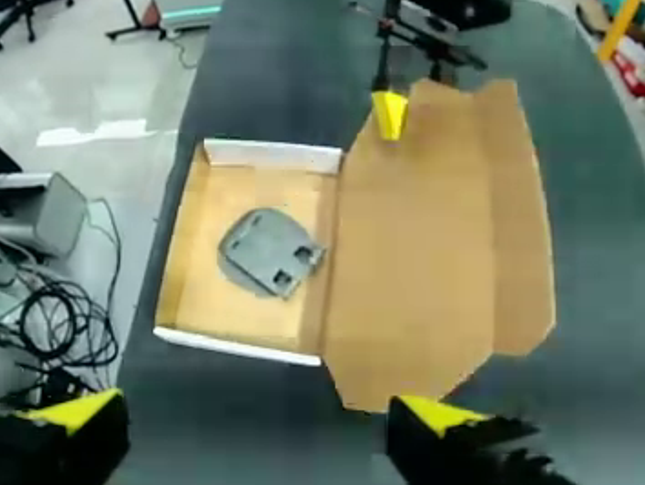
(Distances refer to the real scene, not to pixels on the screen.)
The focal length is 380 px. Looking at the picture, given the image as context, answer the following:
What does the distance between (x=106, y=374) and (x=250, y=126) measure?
2.846ft

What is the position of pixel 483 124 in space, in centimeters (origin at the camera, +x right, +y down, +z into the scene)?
(11.5, -8.1, 24.2)

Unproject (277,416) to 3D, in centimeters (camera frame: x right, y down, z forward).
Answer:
(-3.5, 15.3, 31.1)

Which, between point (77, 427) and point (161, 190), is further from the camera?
point (161, 190)

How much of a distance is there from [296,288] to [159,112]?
4.432 ft

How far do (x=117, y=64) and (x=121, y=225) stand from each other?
1.009 metres

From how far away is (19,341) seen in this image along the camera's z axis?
2.921 feet

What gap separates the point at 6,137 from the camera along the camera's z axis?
1379mm

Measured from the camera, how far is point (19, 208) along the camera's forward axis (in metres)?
0.862

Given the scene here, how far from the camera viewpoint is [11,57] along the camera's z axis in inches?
65.51

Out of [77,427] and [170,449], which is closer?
[77,427]

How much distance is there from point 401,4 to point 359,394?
29.8 cm

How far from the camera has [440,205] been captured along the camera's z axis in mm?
262

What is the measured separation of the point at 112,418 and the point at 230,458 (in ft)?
0.836

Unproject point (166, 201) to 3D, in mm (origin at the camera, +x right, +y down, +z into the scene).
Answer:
(-169, -46, 391)

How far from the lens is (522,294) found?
195 millimetres

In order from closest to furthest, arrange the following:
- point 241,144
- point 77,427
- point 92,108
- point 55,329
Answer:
1. point 77,427
2. point 241,144
3. point 55,329
4. point 92,108

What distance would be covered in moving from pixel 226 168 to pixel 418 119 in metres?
0.212

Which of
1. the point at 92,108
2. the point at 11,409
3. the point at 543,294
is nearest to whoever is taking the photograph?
the point at 543,294

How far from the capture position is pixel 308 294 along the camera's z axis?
0.352 m

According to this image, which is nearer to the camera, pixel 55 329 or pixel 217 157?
pixel 217 157

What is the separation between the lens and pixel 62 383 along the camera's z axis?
869 mm

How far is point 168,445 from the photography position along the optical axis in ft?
0.965
